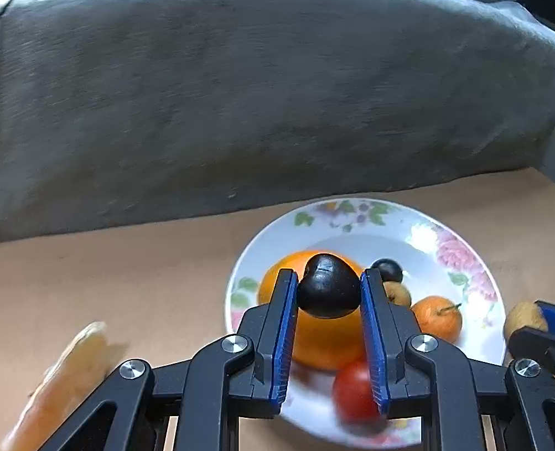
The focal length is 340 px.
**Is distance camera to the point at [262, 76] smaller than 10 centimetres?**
no

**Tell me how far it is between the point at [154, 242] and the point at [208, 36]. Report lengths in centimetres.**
Approximately 16 centimetres.

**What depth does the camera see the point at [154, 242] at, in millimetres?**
It's 255 millimetres away.

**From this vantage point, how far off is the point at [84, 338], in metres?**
The point at [84, 338] sits about 0.15 metres away.

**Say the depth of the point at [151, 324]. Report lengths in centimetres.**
Somewhere near 21 centimetres.

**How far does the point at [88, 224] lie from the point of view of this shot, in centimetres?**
It's roughly 25 centimetres from the lens.

